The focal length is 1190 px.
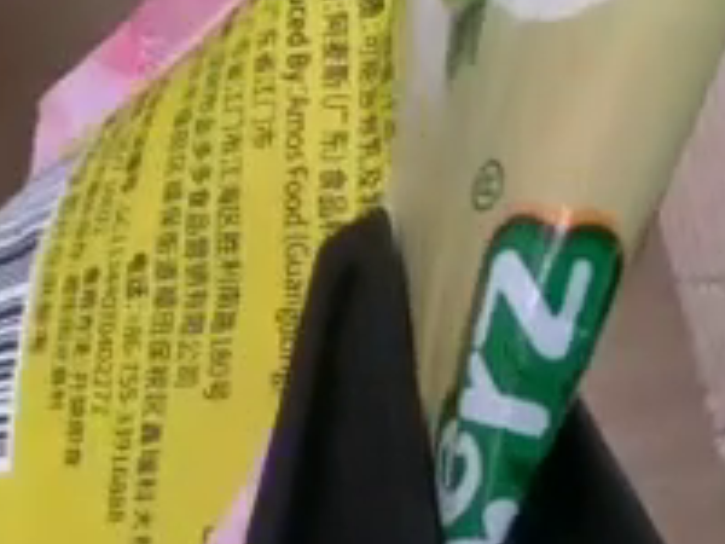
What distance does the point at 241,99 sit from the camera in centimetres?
14.1

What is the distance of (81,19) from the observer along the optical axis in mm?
450

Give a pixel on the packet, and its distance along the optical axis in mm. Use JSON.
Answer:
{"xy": [230, 328], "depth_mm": 132}

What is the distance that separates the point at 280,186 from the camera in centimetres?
13.4

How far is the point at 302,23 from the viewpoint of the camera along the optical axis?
0.458 ft

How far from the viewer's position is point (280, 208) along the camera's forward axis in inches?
5.25

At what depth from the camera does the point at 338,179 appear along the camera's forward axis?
131 mm
